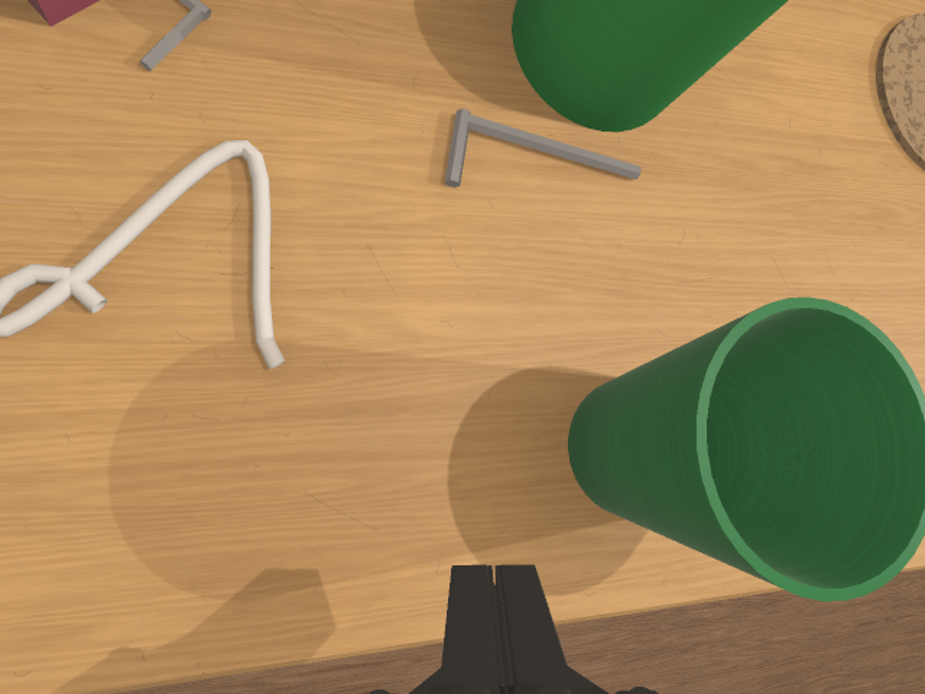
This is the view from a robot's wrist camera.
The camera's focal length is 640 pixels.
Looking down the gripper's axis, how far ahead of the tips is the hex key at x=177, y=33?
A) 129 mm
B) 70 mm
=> A
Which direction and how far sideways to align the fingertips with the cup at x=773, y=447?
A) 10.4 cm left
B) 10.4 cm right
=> B
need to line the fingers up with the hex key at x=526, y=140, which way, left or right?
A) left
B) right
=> B
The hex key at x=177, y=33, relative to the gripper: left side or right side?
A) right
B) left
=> B
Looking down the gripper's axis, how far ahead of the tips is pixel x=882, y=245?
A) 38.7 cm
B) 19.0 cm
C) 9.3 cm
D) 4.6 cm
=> B
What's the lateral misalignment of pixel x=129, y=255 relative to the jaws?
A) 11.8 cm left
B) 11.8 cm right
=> A
